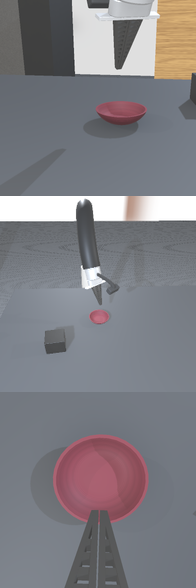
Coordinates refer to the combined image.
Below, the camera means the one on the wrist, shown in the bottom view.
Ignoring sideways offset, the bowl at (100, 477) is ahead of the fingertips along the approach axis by 83 mm.
